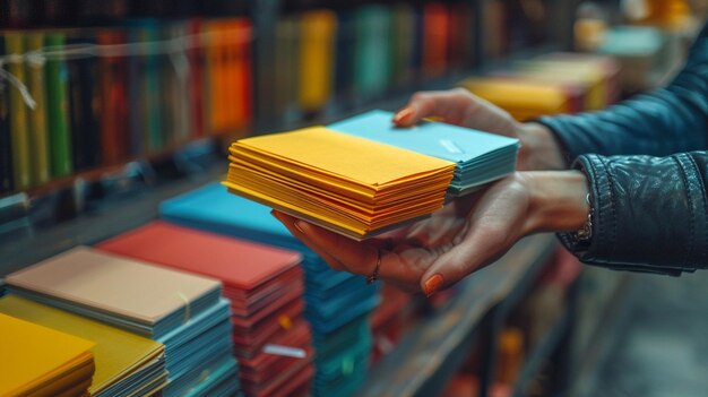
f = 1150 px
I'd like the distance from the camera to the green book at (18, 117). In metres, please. Around 1.48 m.
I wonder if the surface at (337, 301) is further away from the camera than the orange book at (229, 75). No.
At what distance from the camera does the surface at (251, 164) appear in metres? Around 1.28 m.
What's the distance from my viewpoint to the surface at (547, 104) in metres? Around 2.28 m.
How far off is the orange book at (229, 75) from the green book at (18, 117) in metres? Around 0.49 m.
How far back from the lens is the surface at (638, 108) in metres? Around 1.63 m.
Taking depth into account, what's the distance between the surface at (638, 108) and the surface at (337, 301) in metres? Around 0.51 m.
